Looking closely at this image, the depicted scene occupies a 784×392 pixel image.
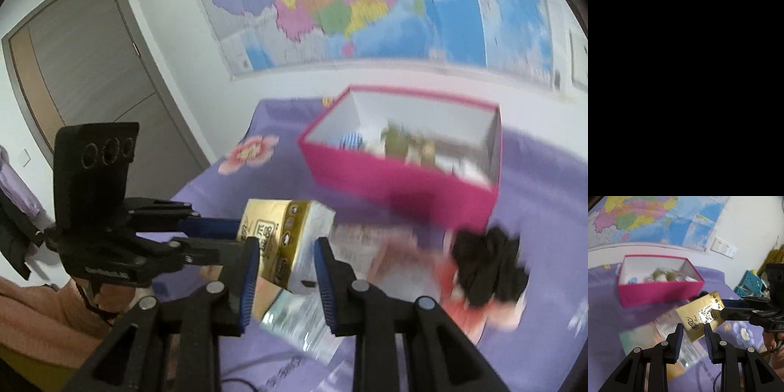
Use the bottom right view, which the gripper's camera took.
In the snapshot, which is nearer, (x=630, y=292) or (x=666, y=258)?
(x=630, y=292)

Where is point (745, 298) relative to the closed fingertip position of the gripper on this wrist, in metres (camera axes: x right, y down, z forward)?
(0.111, -0.039, 0.035)

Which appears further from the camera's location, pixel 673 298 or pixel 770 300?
pixel 673 298

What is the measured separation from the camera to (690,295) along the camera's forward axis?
1.181 feet

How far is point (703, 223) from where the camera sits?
0.361 meters

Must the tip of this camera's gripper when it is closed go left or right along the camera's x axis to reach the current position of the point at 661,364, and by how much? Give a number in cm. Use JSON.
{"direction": "left", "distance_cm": 3.0}

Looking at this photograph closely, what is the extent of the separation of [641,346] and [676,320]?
0.142 meters

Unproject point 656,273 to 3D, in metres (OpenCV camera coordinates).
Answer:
(-0.099, -0.070, 0.293)

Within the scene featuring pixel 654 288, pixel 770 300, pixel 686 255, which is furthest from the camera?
pixel 686 255

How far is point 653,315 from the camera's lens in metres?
0.265

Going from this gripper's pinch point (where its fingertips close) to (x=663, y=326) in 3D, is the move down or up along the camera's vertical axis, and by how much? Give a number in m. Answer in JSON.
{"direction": "down", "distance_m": 0.042}

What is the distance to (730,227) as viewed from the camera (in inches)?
16.31

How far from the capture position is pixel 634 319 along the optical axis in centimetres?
23.3

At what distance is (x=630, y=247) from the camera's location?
0.314m

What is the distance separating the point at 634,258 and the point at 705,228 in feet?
1.194

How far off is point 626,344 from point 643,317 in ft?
0.394

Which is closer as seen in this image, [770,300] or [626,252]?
[770,300]

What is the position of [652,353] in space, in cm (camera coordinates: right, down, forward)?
(-2.9, 4.9, 6.3)

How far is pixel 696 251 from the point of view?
1.560ft

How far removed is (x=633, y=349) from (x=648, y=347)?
0.319ft

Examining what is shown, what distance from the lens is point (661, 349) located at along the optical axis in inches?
2.71

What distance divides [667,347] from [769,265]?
0.222 metres

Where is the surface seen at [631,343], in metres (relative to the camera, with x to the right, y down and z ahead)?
(-0.107, 0.091, 0.138)

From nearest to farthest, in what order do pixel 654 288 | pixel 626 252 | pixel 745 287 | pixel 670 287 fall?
pixel 654 288 < pixel 670 287 < pixel 626 252 < pixel 745 287

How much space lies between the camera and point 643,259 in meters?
0.334

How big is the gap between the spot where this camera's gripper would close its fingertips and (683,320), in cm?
2.0

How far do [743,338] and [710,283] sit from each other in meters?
0.372
